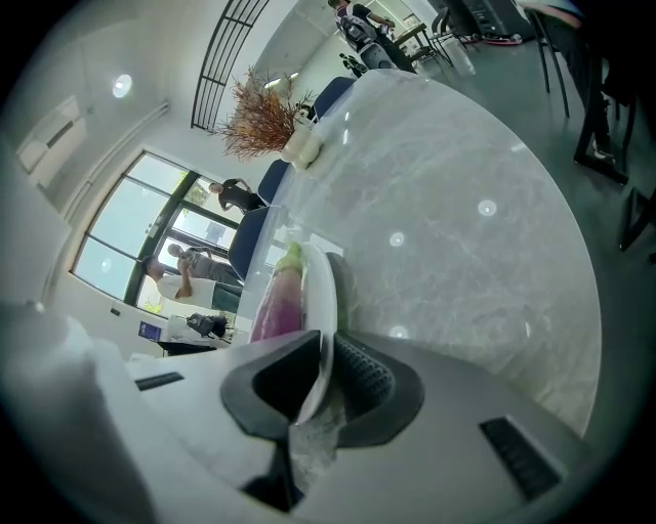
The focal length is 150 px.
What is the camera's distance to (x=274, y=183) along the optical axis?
0.806 metres

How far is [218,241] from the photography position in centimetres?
345.1

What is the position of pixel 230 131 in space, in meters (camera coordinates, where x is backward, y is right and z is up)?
(-0.282, -0.239, 0.317)

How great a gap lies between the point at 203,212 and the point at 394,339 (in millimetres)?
4665

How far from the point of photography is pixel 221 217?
3546 mm

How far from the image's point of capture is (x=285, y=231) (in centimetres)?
33.2

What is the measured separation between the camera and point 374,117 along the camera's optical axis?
0.198 meters

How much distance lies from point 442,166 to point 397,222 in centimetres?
5.7

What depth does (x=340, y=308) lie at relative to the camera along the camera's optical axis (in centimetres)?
12.7

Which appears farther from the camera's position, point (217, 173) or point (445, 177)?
point (217, 173)

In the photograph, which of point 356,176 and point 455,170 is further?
point 356,176

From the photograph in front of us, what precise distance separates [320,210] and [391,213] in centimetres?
12.8

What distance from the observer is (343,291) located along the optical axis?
0.433 ft

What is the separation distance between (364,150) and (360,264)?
16.6cm

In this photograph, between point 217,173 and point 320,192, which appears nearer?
point 320,192

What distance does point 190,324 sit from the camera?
7.072ft

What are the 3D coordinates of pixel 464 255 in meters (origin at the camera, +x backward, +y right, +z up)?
(-0.068, 0.074, 0.002)
